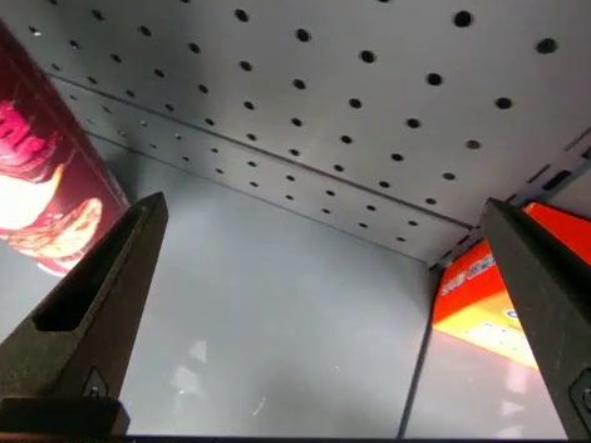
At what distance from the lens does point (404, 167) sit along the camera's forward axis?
184 mm

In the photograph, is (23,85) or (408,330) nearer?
(23,85)

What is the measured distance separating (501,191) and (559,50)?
7.2 centimetres

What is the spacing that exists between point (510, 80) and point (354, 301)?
0.536 feet

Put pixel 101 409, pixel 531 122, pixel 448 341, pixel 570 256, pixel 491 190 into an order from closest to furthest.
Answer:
pixel 101 409 < pixel 570 256 < pixel 531 122 < pixel 491 190 < pixel 448 341

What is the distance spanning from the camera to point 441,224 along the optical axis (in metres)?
0.213

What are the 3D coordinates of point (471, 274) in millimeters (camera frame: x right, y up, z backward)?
(88, -26, -204)

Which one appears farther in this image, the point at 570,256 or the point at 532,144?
the point at 532,144

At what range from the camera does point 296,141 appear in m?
0.200

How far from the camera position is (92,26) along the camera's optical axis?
0.616 ft

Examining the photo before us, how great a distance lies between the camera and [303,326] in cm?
25.1

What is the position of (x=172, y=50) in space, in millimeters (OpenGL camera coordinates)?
(-54, 75, -179)

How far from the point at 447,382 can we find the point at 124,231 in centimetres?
20.9

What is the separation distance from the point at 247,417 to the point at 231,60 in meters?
0.189

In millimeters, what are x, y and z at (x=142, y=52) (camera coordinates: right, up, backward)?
(-70, 78, -188)

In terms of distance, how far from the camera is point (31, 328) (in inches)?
2.93

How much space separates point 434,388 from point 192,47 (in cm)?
22.1

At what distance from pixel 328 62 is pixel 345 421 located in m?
0.191

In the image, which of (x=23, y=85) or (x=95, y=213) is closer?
(x=23, y=85)

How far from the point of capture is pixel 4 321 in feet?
0.837

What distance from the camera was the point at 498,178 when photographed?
0.165 meters

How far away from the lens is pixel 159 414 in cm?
23.4

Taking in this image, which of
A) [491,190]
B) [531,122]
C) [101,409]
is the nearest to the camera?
[101,409]
